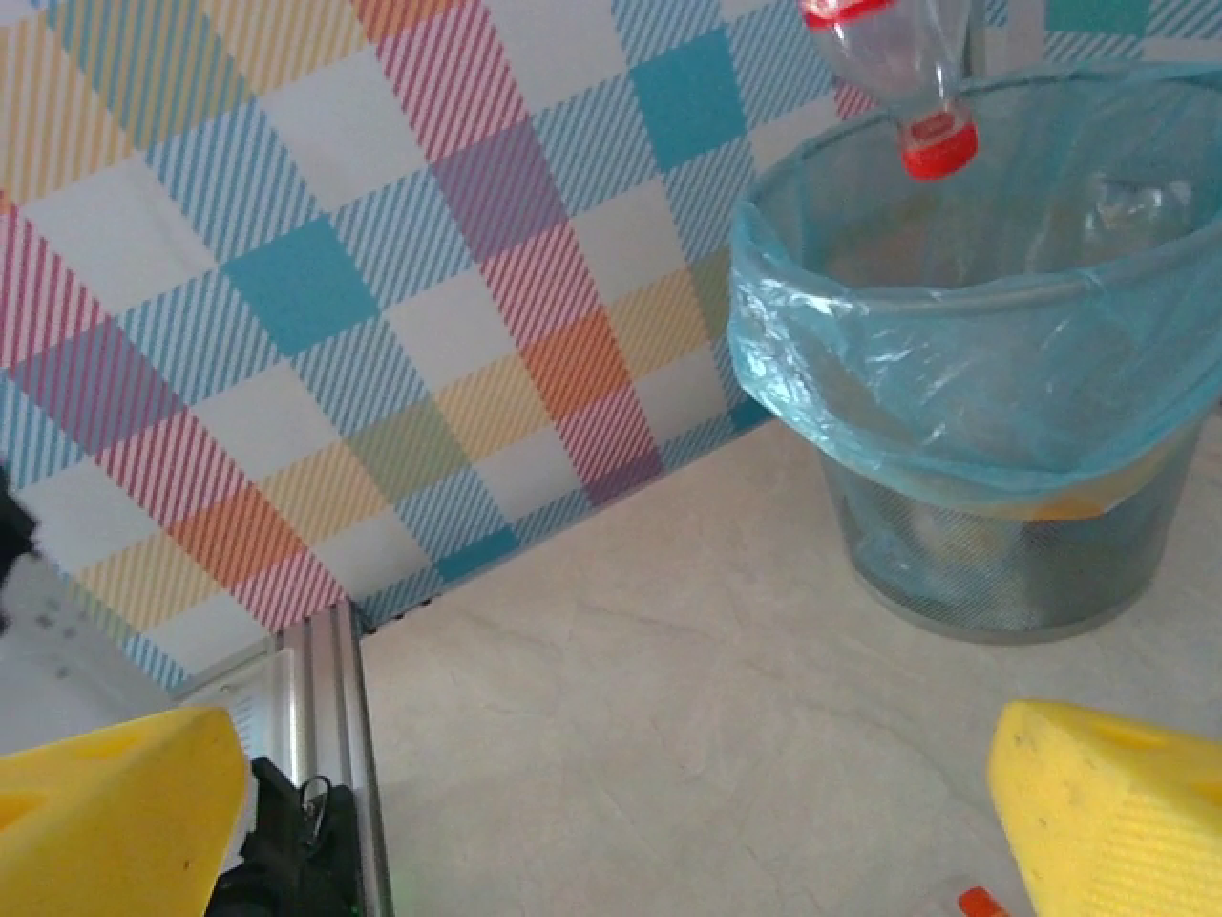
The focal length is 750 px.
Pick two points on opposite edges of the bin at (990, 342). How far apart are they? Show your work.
Physical span ≈ 35.8 cm
Edges: (975, 86), (975, 639)
Span in pixels = 639 − 86 = 553 px
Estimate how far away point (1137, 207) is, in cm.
41.9
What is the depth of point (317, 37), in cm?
50.5
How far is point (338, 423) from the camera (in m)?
0.655
